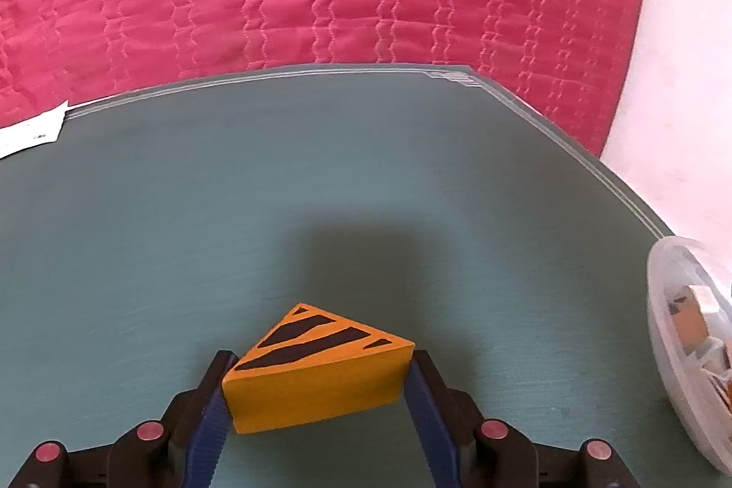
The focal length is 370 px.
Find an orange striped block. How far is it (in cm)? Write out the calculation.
Pixel: (317, 366)
Edge pixels: (223, 382), (404, 339)
Apparent span = sqrt((404 - 223)**2 + (382 - 339)**2) = 186 px
Real span ~ 5.6 cm
Distance from the camera = focal length * real span / apparent span = 370 * 5.6 / 186 = 11.1 cm
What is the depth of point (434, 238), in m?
0.249
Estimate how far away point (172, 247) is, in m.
0.233
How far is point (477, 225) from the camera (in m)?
0.262
